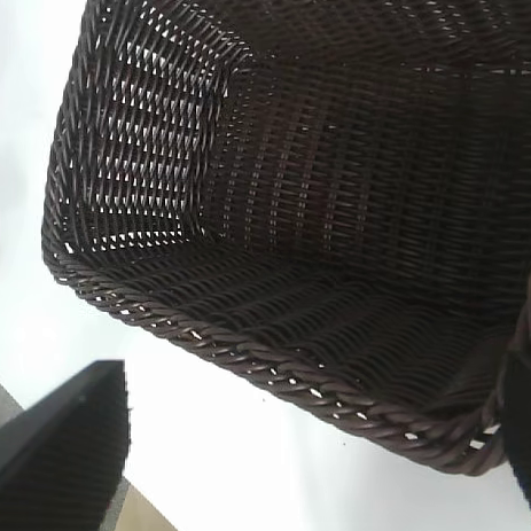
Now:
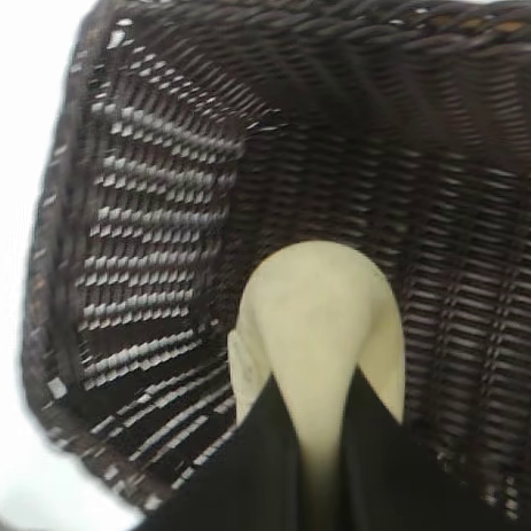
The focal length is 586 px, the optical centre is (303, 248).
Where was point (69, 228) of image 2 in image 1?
[81, 128]
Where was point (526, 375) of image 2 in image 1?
[425, 223]
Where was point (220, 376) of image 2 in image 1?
[197, 254]
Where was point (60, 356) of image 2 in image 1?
[70, 226]
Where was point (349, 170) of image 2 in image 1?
[300, 89]
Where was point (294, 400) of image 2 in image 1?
moved
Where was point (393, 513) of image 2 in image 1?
on the gripper
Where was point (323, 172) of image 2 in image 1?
[282, 94]
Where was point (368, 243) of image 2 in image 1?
[312, 142]
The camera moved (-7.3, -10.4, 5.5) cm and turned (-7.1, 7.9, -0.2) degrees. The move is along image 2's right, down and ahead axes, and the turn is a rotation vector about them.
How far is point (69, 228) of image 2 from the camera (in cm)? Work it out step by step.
In image 1: (81, 128)
Lens distortion: small
Without the rotation = (81, 128) rotated by (7.1, -7.9, 0.2) degrees = (-27, 38)
Shift in y = 38 - 228 = -190 px
Pixels from centre = 38 - 248 = -210 px
Depth = (focal length · move down - pixels from centre · move ahead) / shift = (586 · (-10.4) - (-210) · 5.5) / (-190) = (-6094.4 - (-1155)) / (-190) = -4939.4 / (-190) = 26.0 cm
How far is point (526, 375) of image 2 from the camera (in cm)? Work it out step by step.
In image 1: (425, 223)
Lens distortion: small
Without the rotation = (425, 223) rotated by (7.1, -7.9, 0.2) degrees = (344, 151)
Shift in y = 151 - 375 = -224 px
Pixels from centre = 151 - 248 = -97 px
Depth = (focal length · move down - pixels from centre · move ahead) / shift = (586 · (-10.4) - (-97) · 5.5) / (-224) = (-6094.4 - (-533.5)) / (-224) = -5560.9 / (-224) = 24.8 cm
